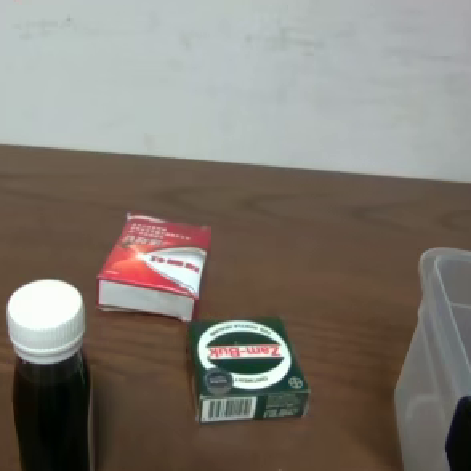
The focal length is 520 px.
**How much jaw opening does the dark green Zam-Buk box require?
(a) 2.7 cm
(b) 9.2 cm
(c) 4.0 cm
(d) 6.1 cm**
d

